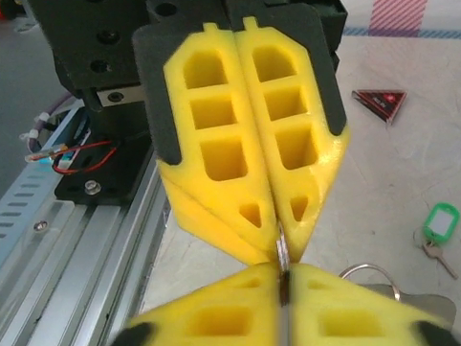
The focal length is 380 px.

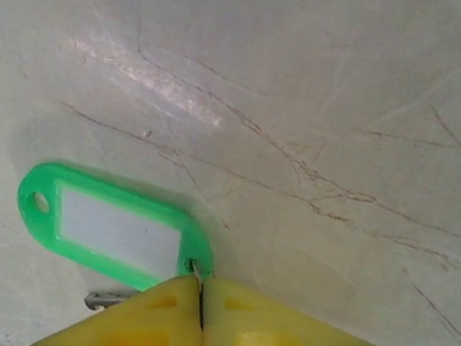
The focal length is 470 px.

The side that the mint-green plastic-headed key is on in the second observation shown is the left.
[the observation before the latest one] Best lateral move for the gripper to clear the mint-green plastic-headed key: left.
